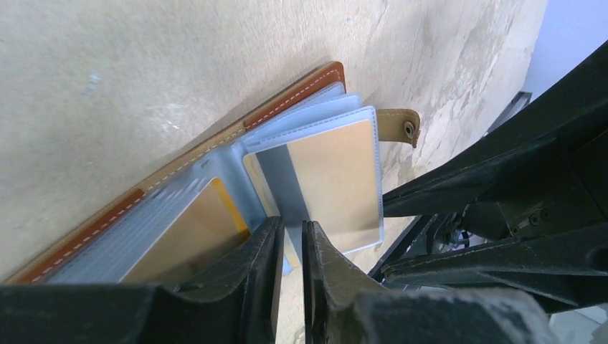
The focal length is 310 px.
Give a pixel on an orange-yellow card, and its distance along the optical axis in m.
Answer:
(198, 228), 0.108 m

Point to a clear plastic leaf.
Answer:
(286, 179)

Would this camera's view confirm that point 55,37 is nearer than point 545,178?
Yes

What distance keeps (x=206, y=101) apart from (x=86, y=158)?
4.2cm

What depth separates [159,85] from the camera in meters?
0.099

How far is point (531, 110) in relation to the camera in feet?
0.432

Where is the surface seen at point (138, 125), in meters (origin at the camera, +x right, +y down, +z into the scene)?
(-0.055, -0.016, 0.098)

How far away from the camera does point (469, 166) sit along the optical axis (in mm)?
141

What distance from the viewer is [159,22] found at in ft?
0.303

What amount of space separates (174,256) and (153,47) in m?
0.067

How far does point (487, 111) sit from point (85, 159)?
459 mm

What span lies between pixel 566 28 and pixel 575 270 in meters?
0.557

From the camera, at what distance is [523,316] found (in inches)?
1.25

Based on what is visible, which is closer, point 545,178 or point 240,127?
point 240,127

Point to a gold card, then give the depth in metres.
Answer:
(337,179), 0.140 metres

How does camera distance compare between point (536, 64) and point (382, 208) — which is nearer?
point (382, 208)

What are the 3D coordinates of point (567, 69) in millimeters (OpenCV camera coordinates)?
(438, -179, 515)

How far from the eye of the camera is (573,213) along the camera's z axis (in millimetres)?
136

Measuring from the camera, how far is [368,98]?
0.190 meters

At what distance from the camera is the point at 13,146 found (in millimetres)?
78
